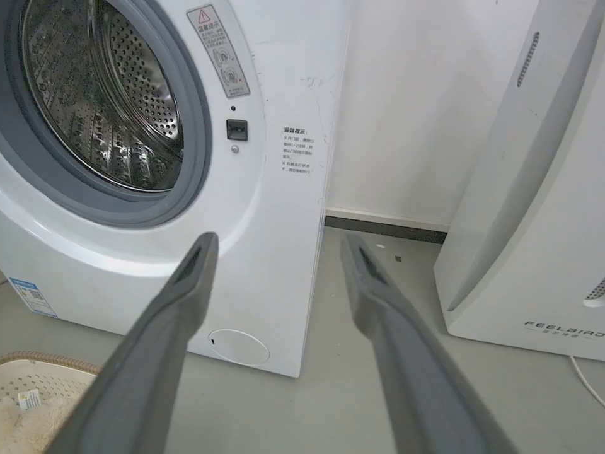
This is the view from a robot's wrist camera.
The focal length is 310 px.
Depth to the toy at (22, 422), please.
About 37 centimeters.
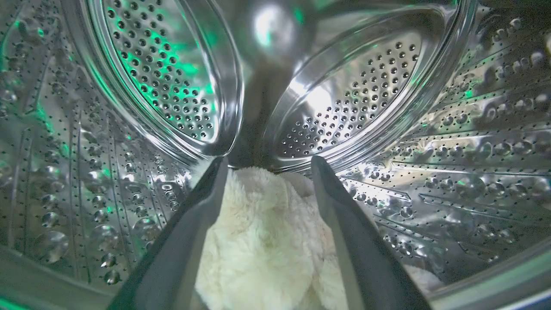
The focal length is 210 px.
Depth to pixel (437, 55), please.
About 30 centimeters.
